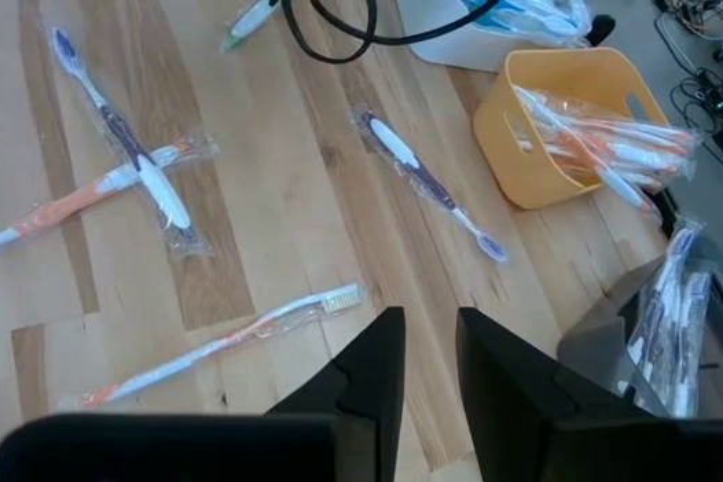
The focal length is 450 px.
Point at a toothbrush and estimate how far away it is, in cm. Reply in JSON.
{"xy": [403, 153], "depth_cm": 40.7}
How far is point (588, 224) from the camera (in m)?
0.49
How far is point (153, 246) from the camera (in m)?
0.30
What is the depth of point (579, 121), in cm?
44.5
